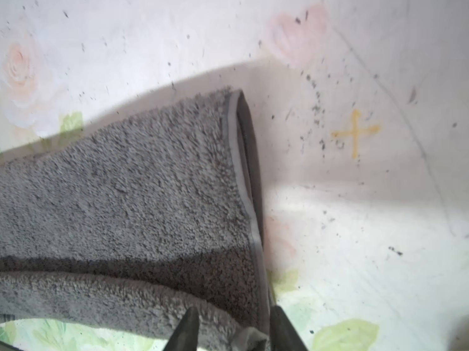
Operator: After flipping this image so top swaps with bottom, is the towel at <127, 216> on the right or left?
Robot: left
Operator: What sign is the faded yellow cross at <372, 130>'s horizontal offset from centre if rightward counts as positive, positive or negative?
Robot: positive
